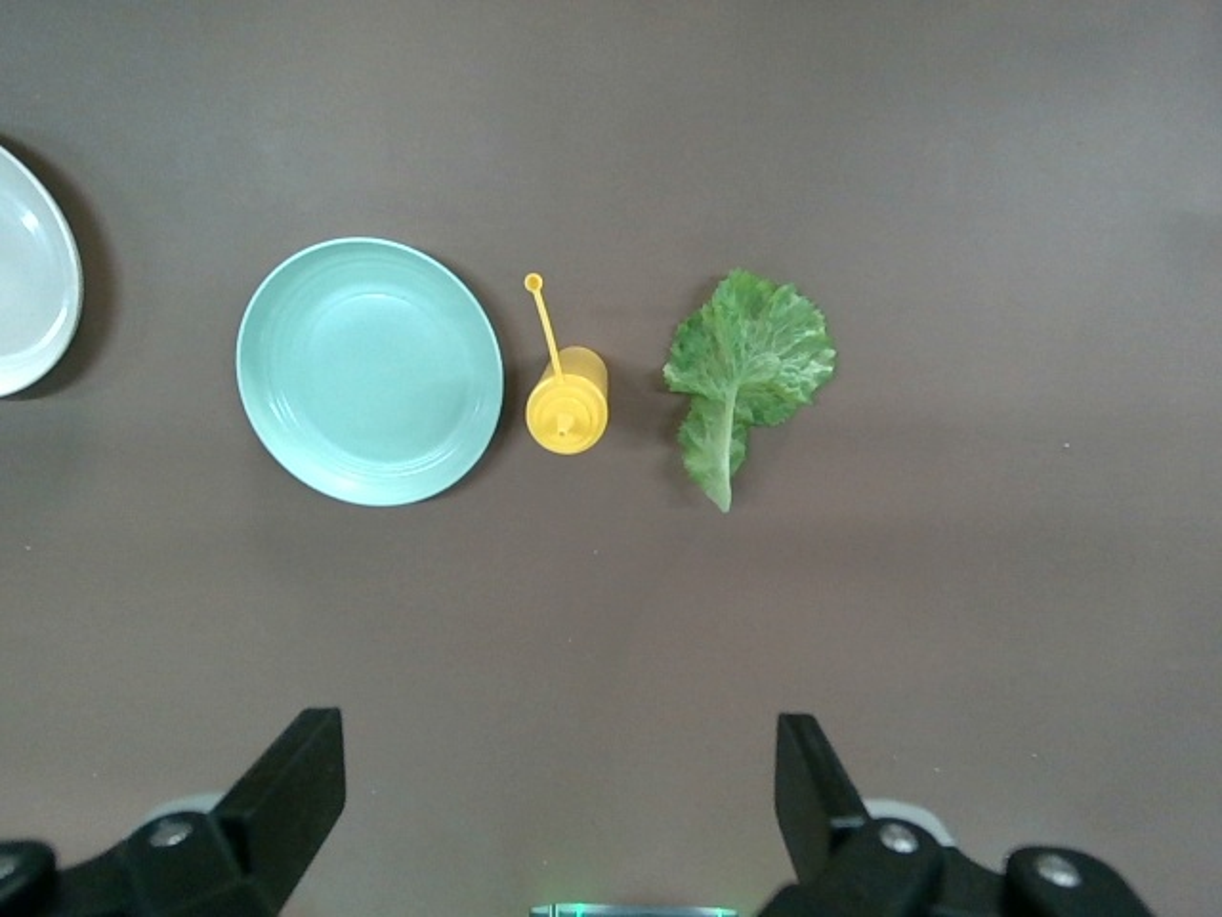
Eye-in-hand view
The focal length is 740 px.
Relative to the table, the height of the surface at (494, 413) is 0.025 metres.
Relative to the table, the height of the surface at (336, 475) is 0.016 metres.
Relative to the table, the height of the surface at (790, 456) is 0.000 metres.
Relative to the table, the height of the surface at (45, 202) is 0.024 metres.
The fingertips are 0.422 metres off the table.
